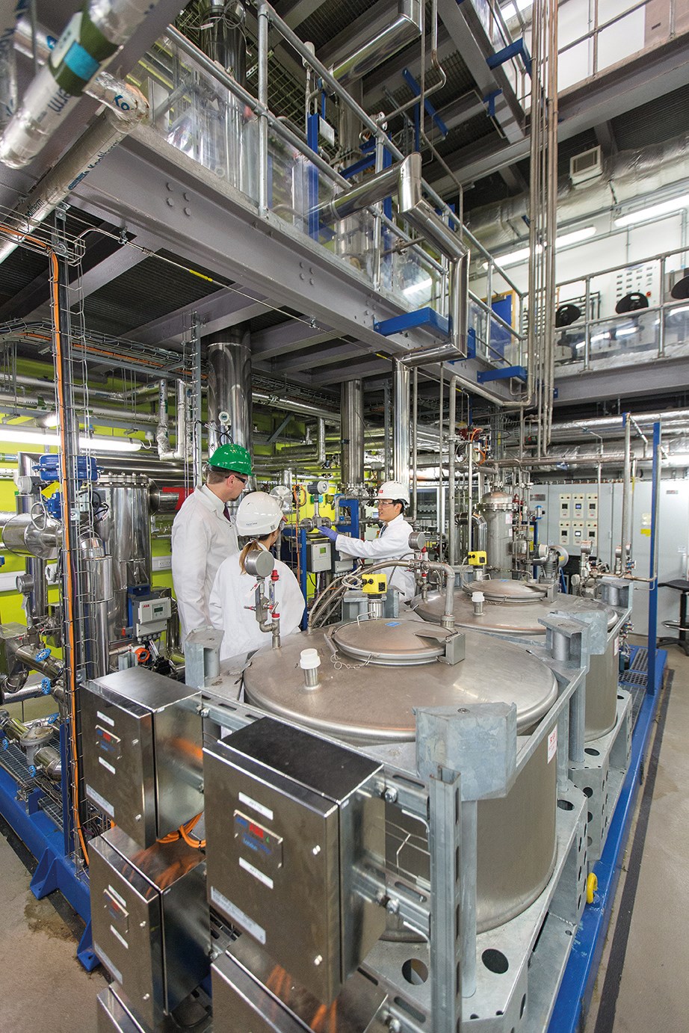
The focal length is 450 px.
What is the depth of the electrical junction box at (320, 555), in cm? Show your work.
Edge pixels: (319, 538), (319, 572)
True span ≈ 30.1 cm
Span in pixels = 572 - 538 = 34 px
Distance = focal length · true span / span in pixels = 450 · 30.1 / 34 = 398.4 cm
